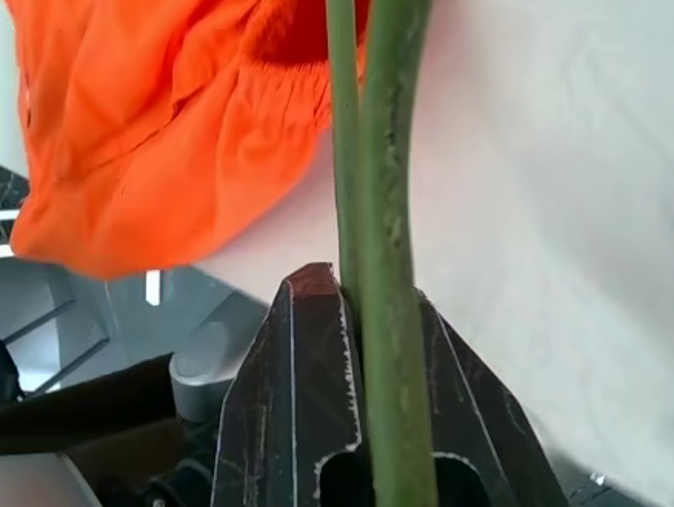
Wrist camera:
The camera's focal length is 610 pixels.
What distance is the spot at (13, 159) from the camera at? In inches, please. 19.1 inches.
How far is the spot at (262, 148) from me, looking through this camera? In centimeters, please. 21.4 centimeters.
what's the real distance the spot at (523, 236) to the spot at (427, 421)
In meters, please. 0.114 meters.
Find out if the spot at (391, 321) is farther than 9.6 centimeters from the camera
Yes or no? No.
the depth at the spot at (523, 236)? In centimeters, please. 16.6 centimeters.
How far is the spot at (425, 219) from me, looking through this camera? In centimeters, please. 18.8 centimeters.
